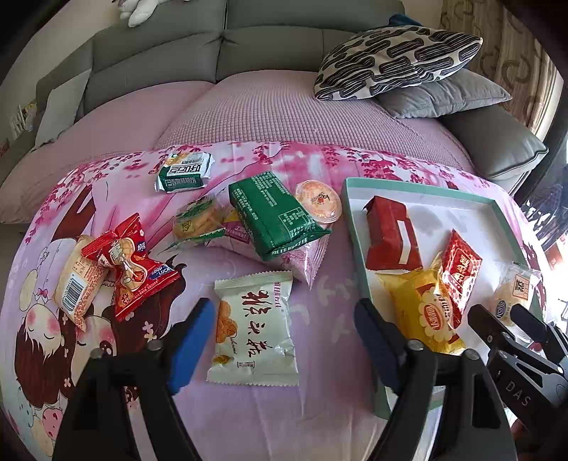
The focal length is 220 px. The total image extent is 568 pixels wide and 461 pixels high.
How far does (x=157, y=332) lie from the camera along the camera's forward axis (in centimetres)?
15.5

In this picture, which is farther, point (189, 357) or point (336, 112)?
point (336, 112)

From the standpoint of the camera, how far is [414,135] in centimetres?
34.8

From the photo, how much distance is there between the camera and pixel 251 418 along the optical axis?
122mm

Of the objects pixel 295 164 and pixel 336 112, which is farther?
pixel 336 112

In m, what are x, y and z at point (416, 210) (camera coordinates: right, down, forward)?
(0.168, -0.043, 0.236)

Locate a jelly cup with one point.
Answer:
(317,200)

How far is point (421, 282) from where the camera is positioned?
13.7 centimetres

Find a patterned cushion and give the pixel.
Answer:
[394,60]

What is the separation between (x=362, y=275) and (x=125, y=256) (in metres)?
0.199

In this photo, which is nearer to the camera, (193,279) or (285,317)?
(285,317)

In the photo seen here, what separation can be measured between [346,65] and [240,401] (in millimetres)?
570

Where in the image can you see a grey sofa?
(212, 53)

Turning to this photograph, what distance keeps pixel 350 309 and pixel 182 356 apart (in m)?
0.142

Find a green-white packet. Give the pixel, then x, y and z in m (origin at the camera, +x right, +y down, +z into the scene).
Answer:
[185,172], at (-0.114, -0.084, 0.226)

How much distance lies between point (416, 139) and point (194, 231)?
434 millimetres

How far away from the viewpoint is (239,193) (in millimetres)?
168

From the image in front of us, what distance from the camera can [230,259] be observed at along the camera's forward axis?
0.642 feet

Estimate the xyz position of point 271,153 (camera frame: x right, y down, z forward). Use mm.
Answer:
(-16, -126, 284)

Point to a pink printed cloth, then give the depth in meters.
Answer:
[248,418], 0.122 meters

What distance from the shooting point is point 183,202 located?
0.237m

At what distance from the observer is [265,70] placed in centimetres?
61.9

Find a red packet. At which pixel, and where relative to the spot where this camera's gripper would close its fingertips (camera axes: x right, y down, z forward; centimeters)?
[131,262], offset (-12.9, -1.9, 2.2)
